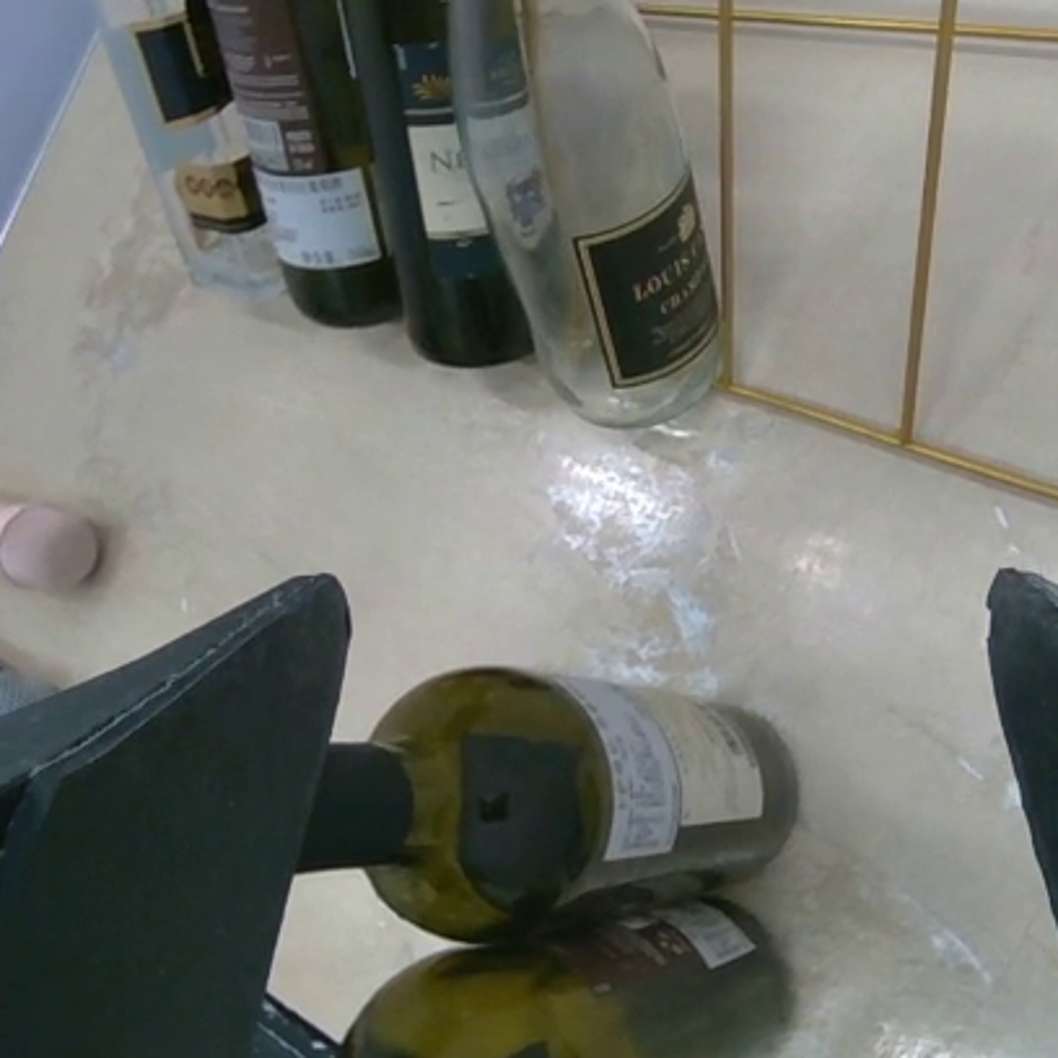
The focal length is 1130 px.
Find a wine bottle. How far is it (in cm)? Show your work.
Position in the image: (545, 799)
Endpoints: (536, 926), (569, 676)
Apparent span = √((569 - 536)² + (926 - 676)²) = 252 px
True span ≈ 6.5 cm
Depth = focal length × true span / apparent span = 1130 × 6.5 / 252 = 29.1 cm
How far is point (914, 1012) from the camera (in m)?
0.421
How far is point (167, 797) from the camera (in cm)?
8.3
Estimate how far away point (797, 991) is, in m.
0.439
